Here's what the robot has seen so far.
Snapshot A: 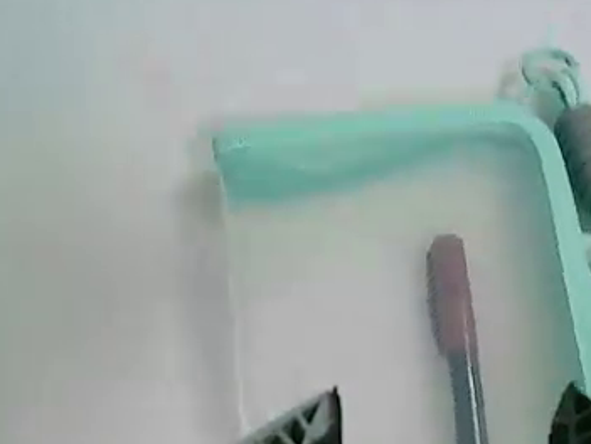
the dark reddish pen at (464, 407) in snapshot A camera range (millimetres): 251
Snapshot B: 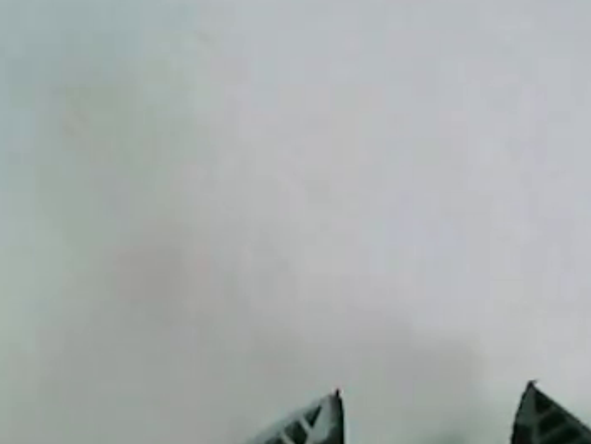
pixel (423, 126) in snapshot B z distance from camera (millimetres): 171
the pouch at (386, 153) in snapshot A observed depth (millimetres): 273
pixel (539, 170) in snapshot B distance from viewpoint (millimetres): 163
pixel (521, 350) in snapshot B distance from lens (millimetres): 156
